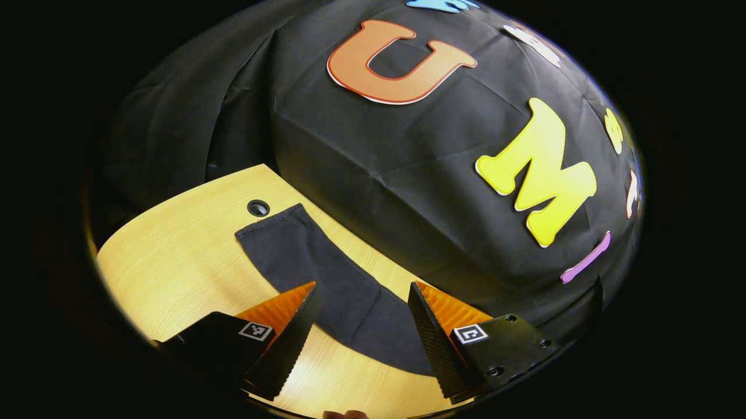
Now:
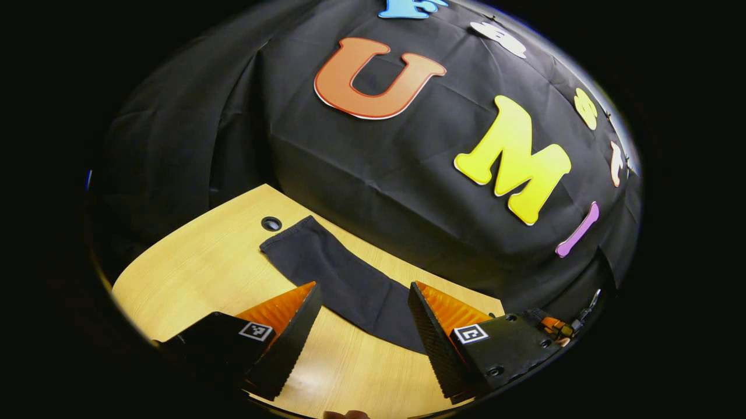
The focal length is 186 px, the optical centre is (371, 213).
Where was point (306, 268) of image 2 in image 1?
[285, 263]
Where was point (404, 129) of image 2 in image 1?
[422, 119]
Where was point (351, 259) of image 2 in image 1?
[338, 258]
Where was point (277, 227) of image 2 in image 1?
[265, 212]
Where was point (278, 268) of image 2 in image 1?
[253, 260]
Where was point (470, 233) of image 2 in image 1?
[478, 247]
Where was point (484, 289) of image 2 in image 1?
[479, 305]
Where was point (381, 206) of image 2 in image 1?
[383, 203]
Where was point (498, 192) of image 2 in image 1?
[518, 206]
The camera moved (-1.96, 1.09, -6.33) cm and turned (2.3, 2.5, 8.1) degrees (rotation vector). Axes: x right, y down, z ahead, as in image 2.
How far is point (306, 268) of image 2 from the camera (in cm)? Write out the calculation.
Match in image 1: (285, 263)
Lens distortion: too large to triangulate
Estimated depth ≈ 36.9 cm
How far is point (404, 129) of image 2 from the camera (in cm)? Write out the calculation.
Match in image 1: (422, 119)
Lens distortion: too large to triangulate
Estimated depth ≈ 40.2 cm
